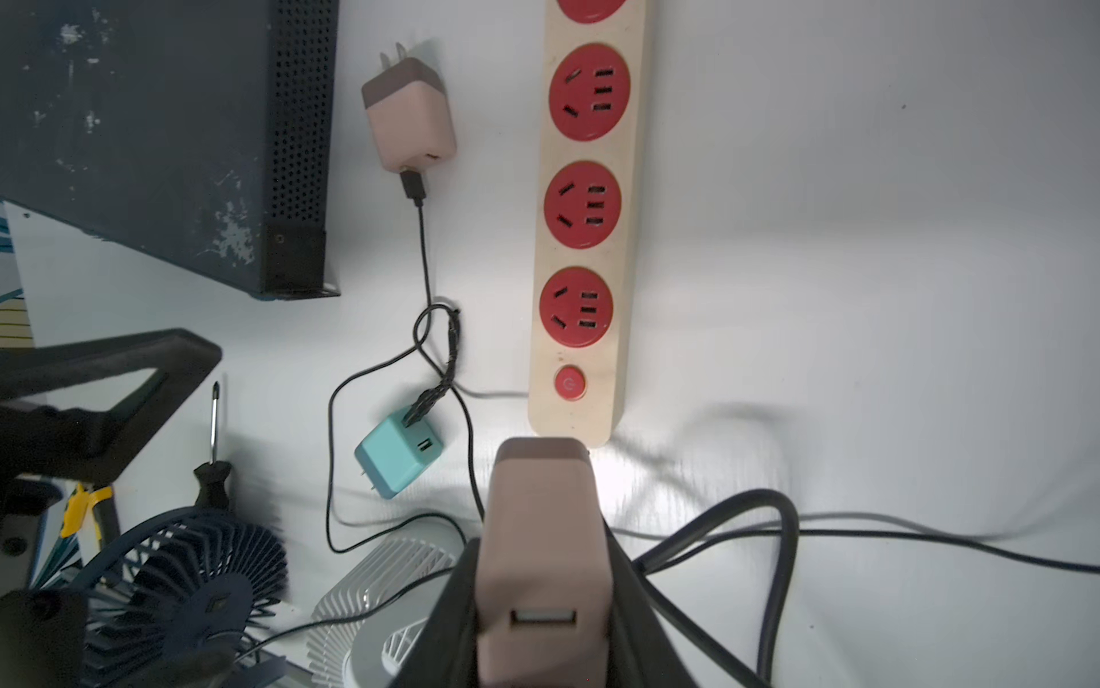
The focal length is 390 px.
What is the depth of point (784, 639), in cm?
20.4
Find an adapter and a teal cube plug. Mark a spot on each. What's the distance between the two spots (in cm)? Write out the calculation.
Adapter: pixel (403, 94), depth: about 21.0 cm
Teal cube plug: pixel (395, 452), depth: about 25.2 cm
Difference across the image: about 19.4 cm
Depth difference = 25.2 - 21.0 = 4.2 cm
Straight-line distance = sqrt(difference across the image^2 + depth difference^2) = sqrt(19.4^2 + 4.2^2) = 19.8 cm
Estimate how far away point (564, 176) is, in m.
0.181
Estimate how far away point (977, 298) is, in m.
0.157
